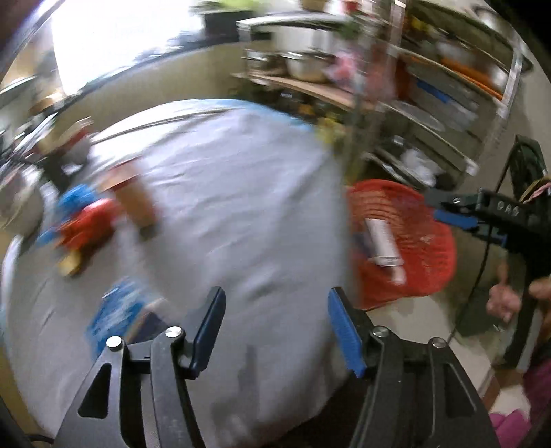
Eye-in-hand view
more remote of the spot at <339, 371> and the grey-clothed table @ <224, 206>: the grey-clothed table @ <224, 206>
depth at the spot at <424, 301>: 774 mm
red basket pixel: <430, 248>
